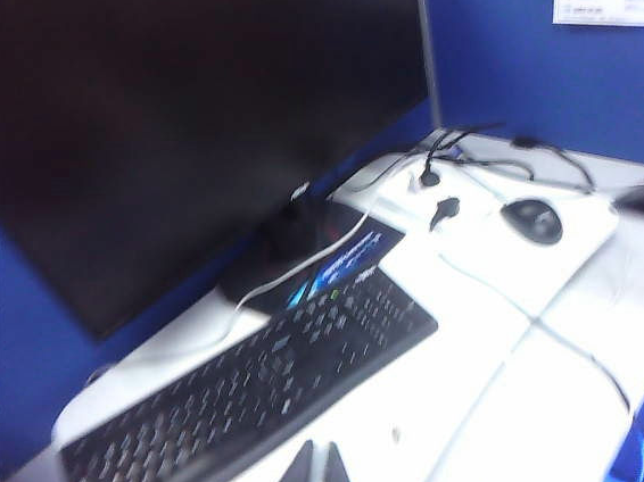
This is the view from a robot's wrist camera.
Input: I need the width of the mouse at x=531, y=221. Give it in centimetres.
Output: roughly 6 centimetres
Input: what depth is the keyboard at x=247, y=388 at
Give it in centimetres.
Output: roughly 61 centimetres
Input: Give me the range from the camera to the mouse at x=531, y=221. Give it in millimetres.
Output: roughly 729 millimetres
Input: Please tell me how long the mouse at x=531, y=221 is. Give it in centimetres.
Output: roughly 9 centimetres
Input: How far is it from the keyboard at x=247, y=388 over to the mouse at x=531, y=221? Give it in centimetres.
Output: roughly 44 centimetres
